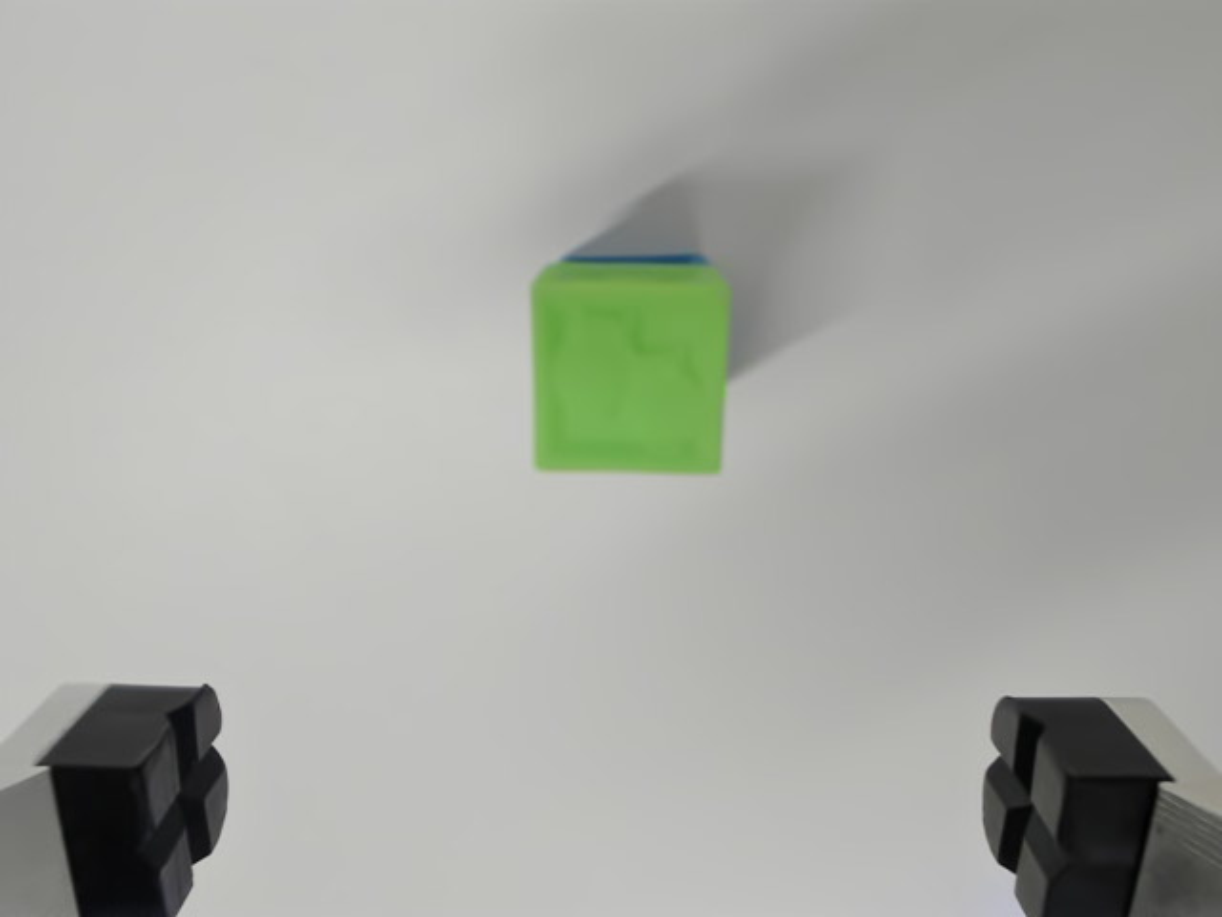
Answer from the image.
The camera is 364 mm above the table.
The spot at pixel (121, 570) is 0 mm above the table.
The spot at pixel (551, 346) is 104 mm above the table.
